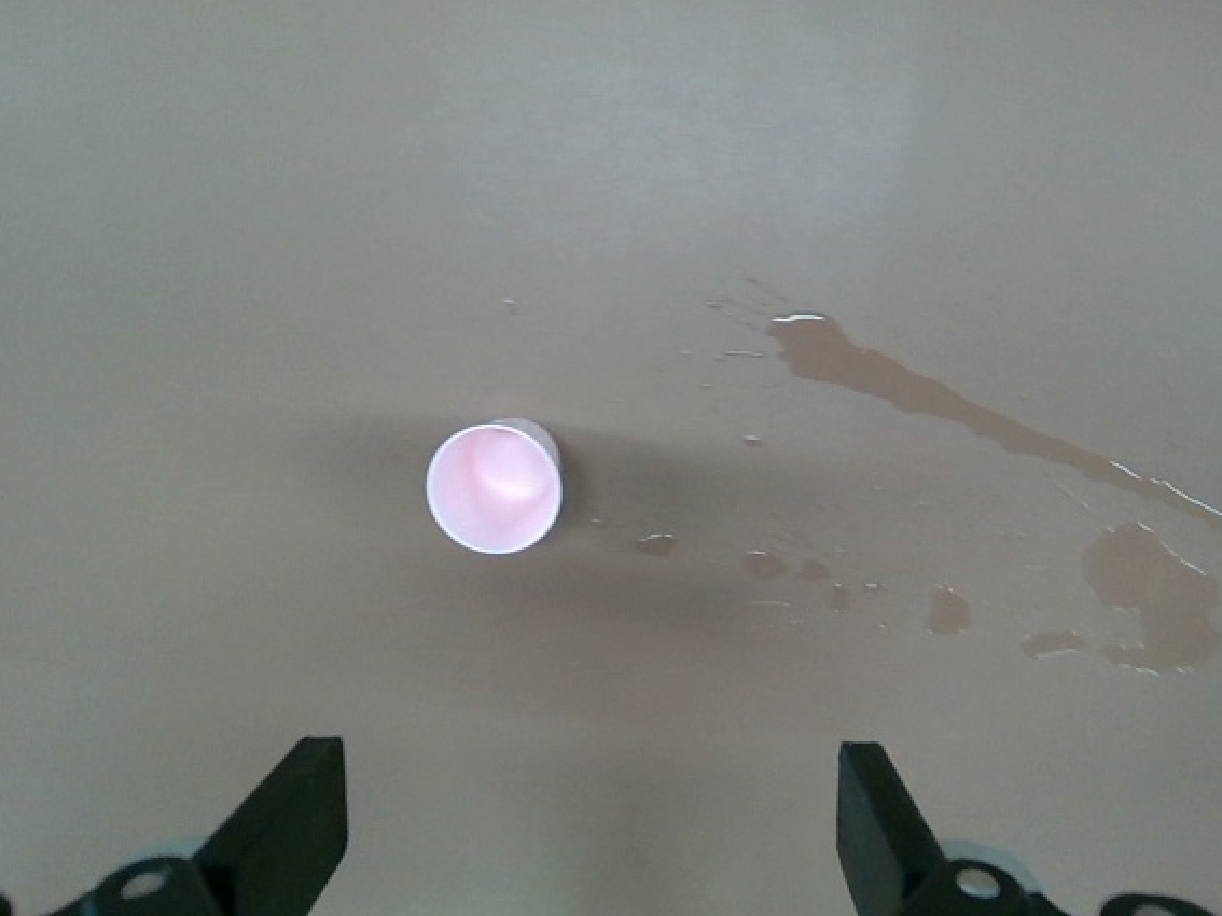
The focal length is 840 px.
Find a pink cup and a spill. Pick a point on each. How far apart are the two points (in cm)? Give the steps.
Pink cup: at (496, 473), depth: about 55.2 cm
Spill: at (1132, 570), depth: about 57.4 cm
Gap across the image: about 44.0 cm
Depth gap = 57.4 - 55.2 = 2.2 cm
Straight-line distance = sqrt(gap across the image^2 + depth gap^2) = sqrt(44.0^2 + 2.2^2) = 44.1 cm
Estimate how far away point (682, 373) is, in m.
0.55
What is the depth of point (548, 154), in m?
0.52
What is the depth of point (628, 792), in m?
0.61
